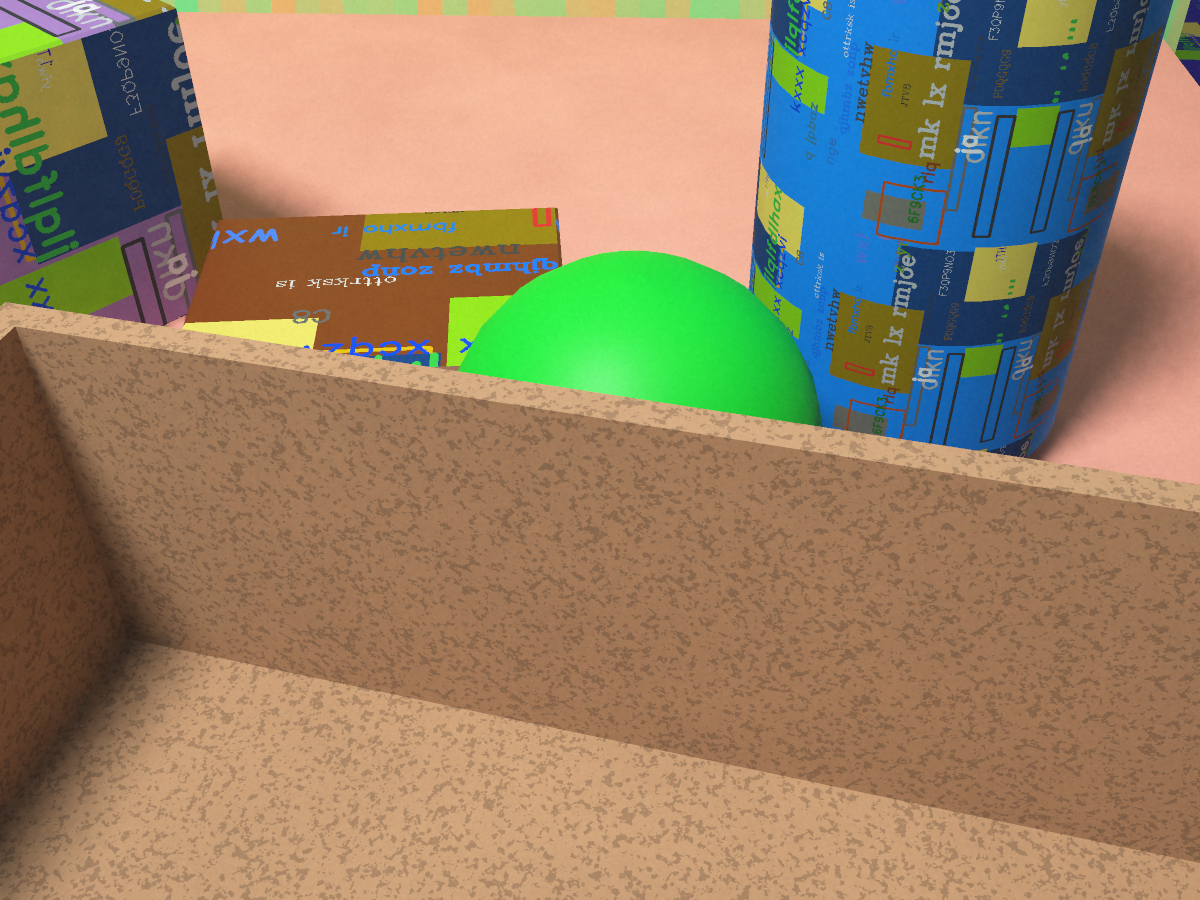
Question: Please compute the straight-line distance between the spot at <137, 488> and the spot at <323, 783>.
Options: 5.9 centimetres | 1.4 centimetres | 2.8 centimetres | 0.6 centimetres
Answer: 5.9 centimetres

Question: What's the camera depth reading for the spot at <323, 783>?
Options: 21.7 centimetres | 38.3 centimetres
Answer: 21.7 centimetres

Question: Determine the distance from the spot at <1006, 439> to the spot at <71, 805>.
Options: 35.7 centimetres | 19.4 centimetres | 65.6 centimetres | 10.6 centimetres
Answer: 19.4 centimetres

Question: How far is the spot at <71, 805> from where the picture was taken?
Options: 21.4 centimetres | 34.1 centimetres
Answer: 21.4 centimetres

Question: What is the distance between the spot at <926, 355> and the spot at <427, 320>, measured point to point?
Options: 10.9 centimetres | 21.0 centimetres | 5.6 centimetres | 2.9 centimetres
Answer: 10.9 centimetres

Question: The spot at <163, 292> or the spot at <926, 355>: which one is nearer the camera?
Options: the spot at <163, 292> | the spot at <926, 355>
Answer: the spot at <926, 355>

